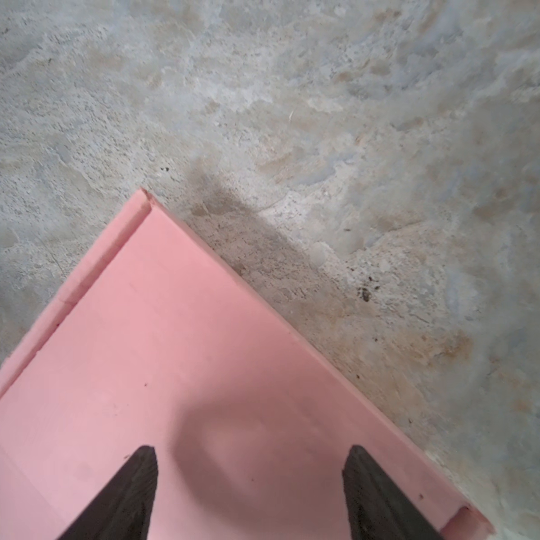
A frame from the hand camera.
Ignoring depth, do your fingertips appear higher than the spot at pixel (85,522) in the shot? Yes.
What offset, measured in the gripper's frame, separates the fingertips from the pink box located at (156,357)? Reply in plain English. The pink box located at (156,357) is 3.0 cm to the left, 1.9 cm up and 2.6 cm forward.
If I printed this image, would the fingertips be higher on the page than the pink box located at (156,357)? No.
